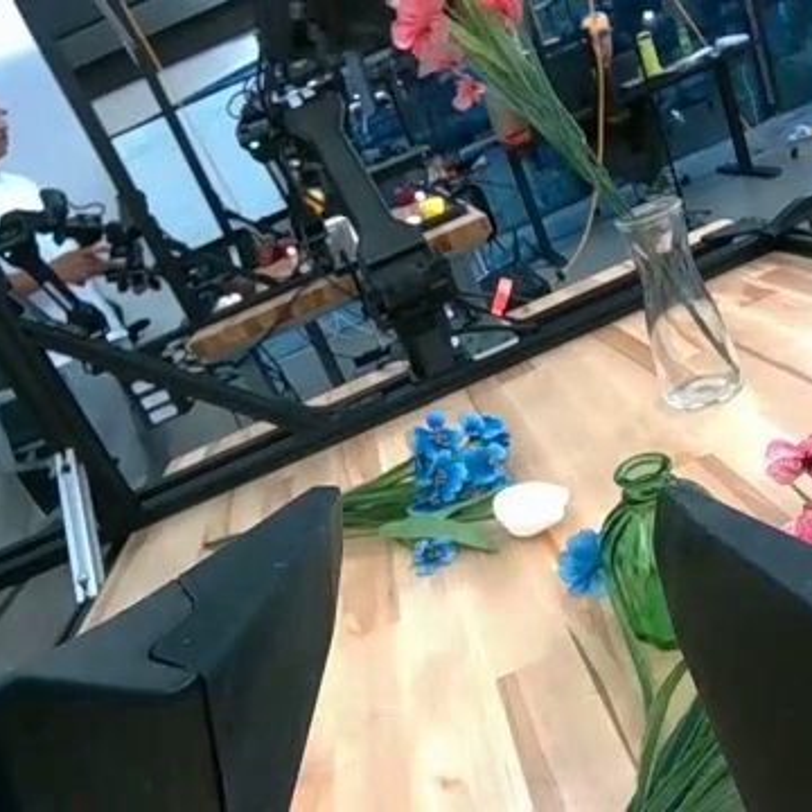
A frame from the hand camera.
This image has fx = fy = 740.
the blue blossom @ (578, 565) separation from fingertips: 26.0 centimeters
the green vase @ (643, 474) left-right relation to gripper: Right
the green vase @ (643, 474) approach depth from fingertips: 20.0 centimeters
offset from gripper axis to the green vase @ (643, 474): Right: 7.7 centimeters, down: 9.2 centimeters
